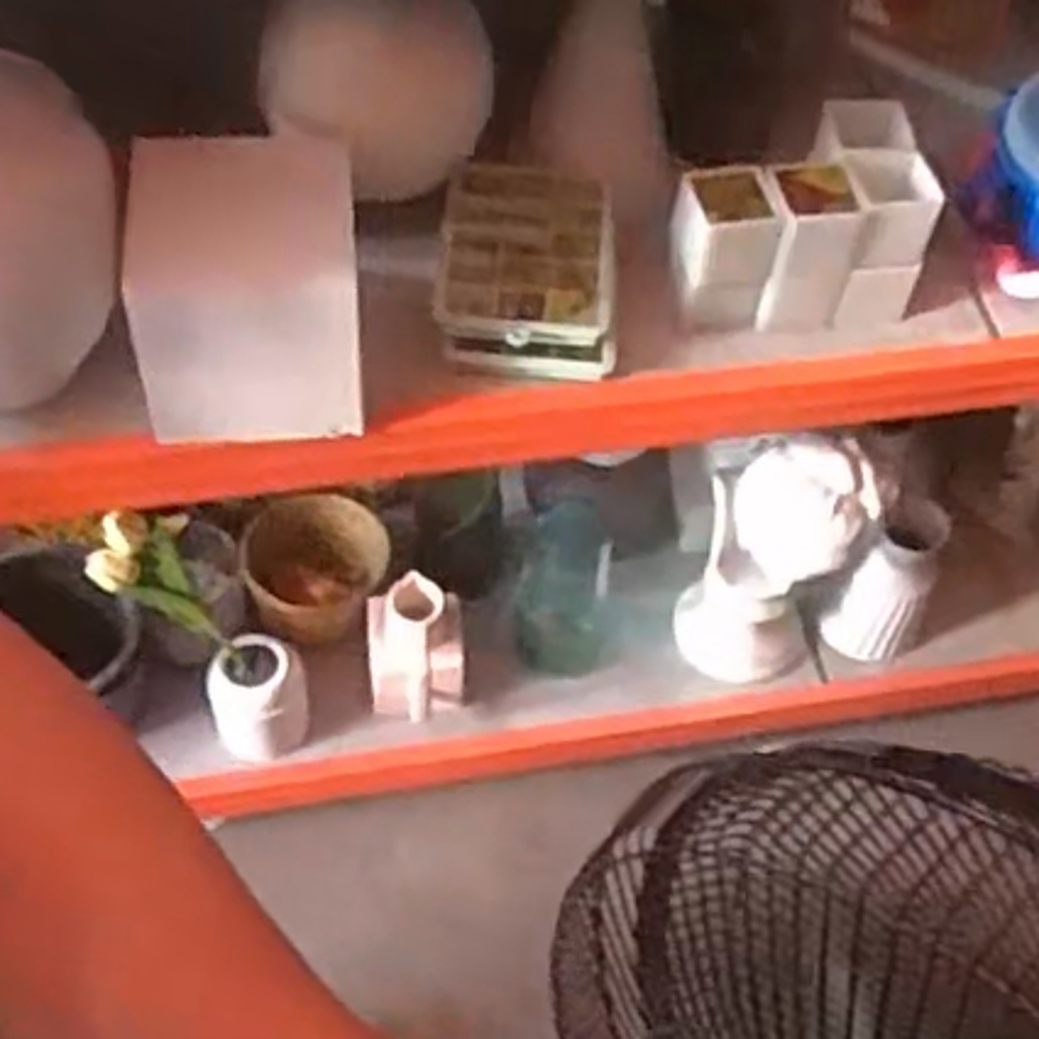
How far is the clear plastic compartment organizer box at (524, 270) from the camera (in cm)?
103.4
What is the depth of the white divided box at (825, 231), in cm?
103.9
